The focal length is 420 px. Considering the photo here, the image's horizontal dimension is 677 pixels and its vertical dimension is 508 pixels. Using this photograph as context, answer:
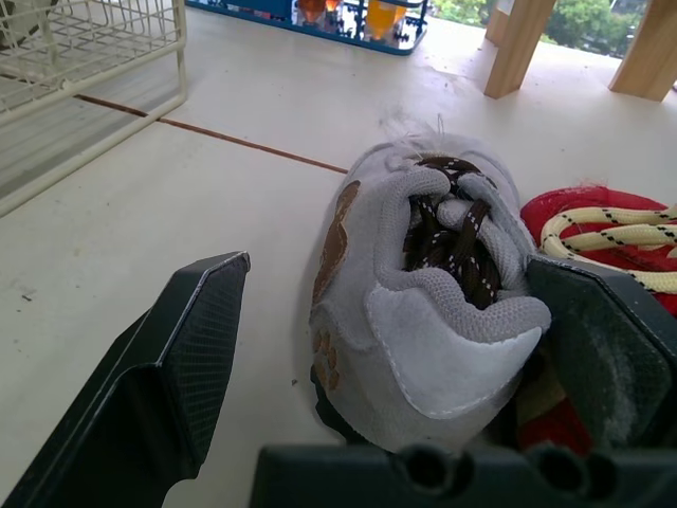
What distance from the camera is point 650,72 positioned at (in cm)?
40.0

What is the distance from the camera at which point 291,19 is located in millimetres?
418

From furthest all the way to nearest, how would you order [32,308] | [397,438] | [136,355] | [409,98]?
[409,98], [32,308], [397,438], [136,355]

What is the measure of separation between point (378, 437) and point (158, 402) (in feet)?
0.16

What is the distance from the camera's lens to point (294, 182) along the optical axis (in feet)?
0.70

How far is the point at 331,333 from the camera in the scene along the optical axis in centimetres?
10.5

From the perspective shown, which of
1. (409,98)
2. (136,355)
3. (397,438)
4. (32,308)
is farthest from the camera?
(409,98)

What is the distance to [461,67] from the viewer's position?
406 mm

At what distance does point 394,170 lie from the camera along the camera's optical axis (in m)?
0.12

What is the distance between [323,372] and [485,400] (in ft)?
0.13

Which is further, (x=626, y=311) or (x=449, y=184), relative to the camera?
(x=449, y=184)

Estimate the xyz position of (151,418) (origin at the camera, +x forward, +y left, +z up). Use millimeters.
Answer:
(63, 29, -25)

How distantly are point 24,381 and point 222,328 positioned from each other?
7.7 cm

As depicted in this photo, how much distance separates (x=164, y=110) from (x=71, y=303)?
0.15 m

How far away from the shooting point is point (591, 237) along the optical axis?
126mm

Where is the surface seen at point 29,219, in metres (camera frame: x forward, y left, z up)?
(0.169, 0.128, 0.016)

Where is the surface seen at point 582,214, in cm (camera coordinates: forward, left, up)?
(13.6, -8.1, 1.5)

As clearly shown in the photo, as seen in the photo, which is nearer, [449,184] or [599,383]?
[599,383]

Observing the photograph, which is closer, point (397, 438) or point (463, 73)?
point (397, 438)

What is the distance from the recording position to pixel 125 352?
0.203ft

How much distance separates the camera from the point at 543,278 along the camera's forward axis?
0.09m

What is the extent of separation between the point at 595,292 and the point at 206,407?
0.07m

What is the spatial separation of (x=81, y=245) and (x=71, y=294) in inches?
1.10
